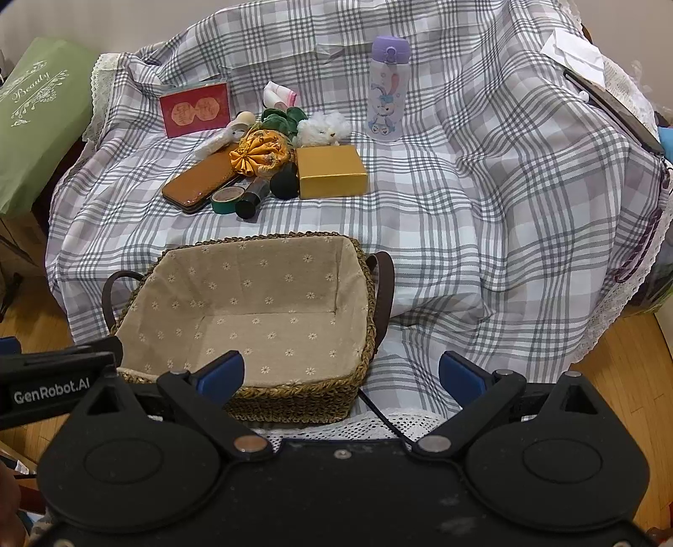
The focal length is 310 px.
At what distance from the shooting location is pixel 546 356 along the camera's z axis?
0.285 meters

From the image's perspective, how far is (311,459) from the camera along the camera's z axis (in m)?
0.053

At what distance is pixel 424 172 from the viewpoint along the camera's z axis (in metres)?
0.421

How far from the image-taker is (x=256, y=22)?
43.5cm

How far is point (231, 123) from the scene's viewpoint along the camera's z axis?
1.513ft

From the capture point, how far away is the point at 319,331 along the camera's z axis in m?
0.346

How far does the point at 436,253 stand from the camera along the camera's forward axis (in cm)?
34.3

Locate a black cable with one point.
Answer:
(377, 411)

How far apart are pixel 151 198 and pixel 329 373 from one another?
1.163 feet

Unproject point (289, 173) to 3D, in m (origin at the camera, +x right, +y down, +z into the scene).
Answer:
(-0.070, -0.132, 0.379)

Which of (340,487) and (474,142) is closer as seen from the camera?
(340,487)

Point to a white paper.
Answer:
(574,53)

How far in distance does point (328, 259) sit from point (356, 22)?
1.476ft

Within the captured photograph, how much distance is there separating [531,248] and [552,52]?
289 millimetres

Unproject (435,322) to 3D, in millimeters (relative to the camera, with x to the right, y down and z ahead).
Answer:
(106, 51, 358)

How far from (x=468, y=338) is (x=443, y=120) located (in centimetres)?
35.8

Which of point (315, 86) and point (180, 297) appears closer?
point (180, 297)

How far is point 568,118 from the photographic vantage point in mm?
247

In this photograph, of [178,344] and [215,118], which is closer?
[178,344]
